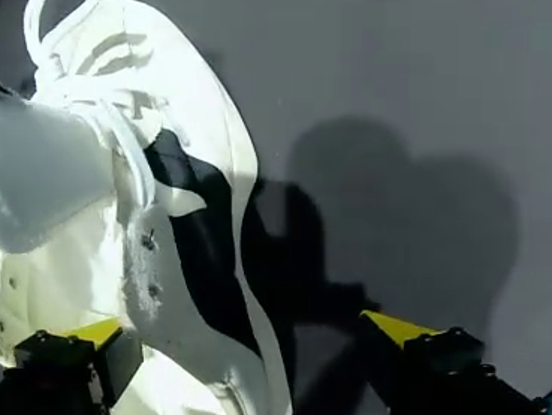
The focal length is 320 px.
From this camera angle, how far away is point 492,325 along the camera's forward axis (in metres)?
0.169

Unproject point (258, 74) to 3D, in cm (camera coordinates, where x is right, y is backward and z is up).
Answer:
(-1.0, -18.4, 8.2)

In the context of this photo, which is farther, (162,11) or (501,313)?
(162,11)

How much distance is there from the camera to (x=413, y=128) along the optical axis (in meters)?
0.179

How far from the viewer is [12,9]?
20.1 centimetres

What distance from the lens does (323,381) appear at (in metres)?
0.174

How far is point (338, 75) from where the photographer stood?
0.182 meters

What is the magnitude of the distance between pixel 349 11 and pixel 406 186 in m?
0.123

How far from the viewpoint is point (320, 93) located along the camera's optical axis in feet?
0.596

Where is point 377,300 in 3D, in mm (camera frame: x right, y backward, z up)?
(61, -175, -54)

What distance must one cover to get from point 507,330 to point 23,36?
0.477 meters

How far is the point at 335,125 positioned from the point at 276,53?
0.060 m

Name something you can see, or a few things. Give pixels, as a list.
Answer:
- shoe (138, 249)

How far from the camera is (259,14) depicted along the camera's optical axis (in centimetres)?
18.6

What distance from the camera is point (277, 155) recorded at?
0.181 m

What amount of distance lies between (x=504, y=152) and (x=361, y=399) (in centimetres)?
18.9
